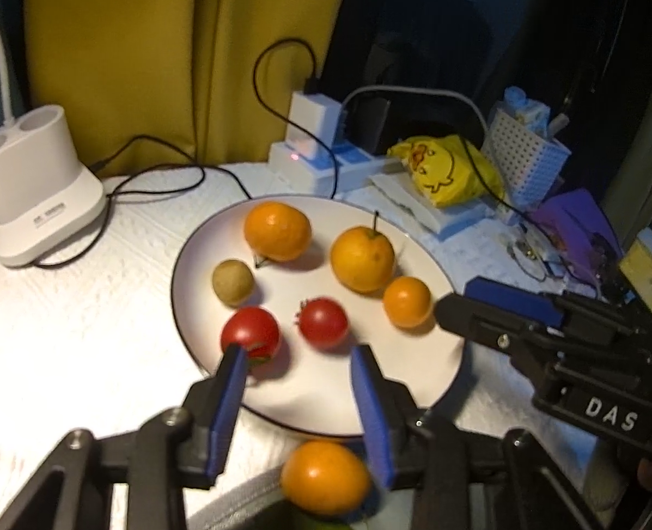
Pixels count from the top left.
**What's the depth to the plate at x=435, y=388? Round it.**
~16 cm

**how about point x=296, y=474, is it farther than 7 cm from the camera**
yes

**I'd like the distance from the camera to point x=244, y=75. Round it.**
~25 cm

